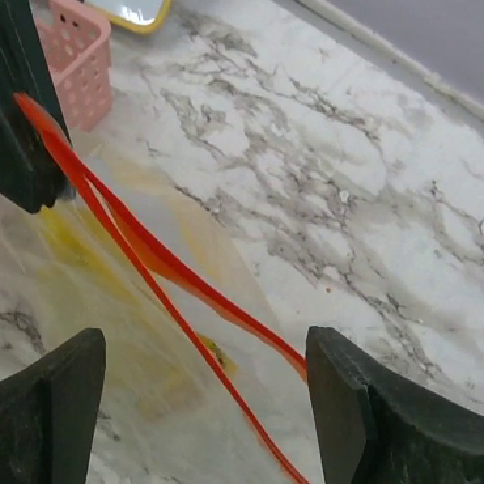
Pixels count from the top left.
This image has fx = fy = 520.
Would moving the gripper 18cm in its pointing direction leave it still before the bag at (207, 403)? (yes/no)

No

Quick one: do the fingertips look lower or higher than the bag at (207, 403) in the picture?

Higher

